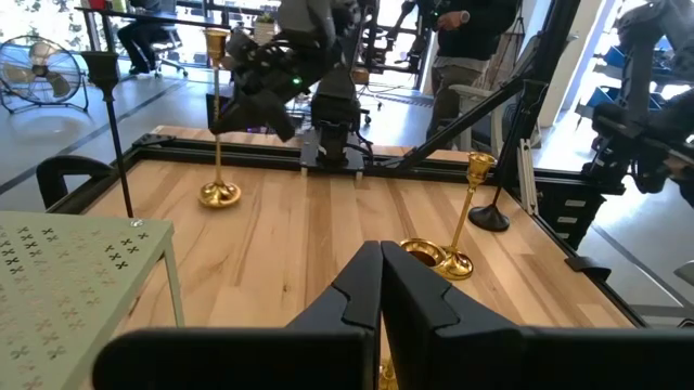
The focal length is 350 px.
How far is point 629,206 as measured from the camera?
2.878 m

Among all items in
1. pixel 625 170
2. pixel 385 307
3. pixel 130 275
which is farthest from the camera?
pixel 625 170

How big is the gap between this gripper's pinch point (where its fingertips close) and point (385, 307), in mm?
21

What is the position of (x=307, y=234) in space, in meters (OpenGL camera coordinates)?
(-0.064, -0.055, -0.536)

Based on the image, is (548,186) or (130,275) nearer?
(130,275)

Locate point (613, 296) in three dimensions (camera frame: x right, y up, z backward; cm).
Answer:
(36.8, -13.7, -48.4)

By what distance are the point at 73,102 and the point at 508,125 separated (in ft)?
13.047

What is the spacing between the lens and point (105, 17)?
11.709 ft

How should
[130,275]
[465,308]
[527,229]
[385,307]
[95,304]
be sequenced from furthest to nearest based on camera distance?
[527,229] > [130,275] > [95,304] > [385,307] > [465,308]

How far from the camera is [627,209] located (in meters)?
2.813

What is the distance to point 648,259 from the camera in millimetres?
2201

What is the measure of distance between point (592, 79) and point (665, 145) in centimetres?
379.3

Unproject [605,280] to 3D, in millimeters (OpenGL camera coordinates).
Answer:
(385, -123, -522)

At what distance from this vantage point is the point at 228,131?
48.9cm

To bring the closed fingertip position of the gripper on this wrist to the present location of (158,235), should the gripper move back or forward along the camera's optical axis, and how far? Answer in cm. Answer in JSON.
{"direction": "forward", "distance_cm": 15.7}

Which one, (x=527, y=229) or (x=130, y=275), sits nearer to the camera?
(x=130, y=275)

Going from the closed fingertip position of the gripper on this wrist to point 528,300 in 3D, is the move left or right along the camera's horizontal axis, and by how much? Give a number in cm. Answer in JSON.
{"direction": "right", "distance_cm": 22.6}

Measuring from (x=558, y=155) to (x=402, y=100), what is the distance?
1764mm

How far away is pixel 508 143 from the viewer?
73.0cm

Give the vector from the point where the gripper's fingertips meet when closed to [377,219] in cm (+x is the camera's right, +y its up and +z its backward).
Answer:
(3.8, -1.7, -48.8)

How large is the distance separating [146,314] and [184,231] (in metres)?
0.157

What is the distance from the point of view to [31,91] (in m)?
3.046

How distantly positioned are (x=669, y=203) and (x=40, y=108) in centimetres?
563.0

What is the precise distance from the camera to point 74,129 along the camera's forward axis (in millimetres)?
2836

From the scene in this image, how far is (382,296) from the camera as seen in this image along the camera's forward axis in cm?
8.9

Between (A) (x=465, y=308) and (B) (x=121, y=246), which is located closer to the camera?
(A) (x=465, y=308)

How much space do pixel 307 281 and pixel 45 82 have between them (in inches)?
152.21
